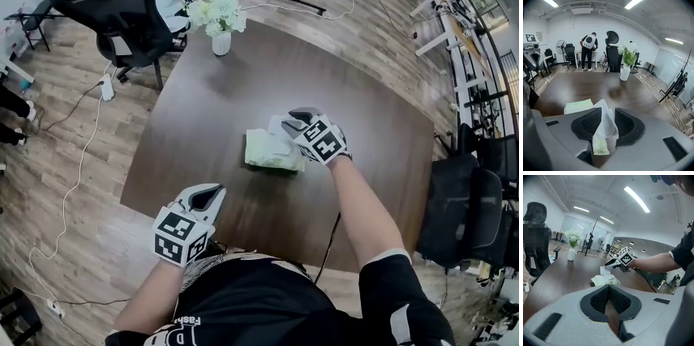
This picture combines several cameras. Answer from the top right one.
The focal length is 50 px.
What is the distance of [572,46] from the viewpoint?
1.810 meters

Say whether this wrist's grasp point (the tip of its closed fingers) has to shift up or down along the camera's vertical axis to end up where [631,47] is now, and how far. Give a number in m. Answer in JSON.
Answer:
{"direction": "up", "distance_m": 0.250}

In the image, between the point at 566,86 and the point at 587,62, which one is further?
the point at 587,62

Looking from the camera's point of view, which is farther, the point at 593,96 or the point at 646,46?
the point at 646,46

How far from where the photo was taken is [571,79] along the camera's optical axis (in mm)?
332

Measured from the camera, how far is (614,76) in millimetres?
445

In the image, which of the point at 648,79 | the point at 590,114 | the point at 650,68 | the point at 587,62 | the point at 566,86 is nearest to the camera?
the point at 590,114

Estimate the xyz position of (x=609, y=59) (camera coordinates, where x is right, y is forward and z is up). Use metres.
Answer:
(0.010, 0.975, 0.547)

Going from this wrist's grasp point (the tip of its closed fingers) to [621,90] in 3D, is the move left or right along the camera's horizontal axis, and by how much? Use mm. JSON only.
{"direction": "right", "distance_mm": 91}

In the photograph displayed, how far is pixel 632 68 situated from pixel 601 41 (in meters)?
2.780

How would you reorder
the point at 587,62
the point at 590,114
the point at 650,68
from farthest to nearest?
the point at 650,68, the point at 587,62, the point at 590,114

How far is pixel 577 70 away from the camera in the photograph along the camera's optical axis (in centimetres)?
193.7

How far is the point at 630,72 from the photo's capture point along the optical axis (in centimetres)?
81.7

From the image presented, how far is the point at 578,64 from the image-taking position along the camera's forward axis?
2538mm

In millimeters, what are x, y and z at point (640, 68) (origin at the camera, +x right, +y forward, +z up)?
(2798, 3827, 1526)

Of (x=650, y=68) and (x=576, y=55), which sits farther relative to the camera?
(x=650, y=68)

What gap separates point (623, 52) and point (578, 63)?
320.9 cm

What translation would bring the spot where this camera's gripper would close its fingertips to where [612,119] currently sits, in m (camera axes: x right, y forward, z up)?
(0.020, 0.068, -0.083)

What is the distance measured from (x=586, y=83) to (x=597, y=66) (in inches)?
103.29

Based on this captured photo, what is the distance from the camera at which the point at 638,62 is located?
3368mm

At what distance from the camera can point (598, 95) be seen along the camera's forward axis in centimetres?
26.4

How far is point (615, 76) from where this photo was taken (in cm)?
44.9

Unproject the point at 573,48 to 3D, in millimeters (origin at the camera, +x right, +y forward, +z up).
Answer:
(-1778, 1895, 1836)

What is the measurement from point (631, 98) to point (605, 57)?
9.198 feet

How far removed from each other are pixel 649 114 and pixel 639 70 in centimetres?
380.1

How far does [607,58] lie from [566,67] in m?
2.508

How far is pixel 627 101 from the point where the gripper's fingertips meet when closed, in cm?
19.0
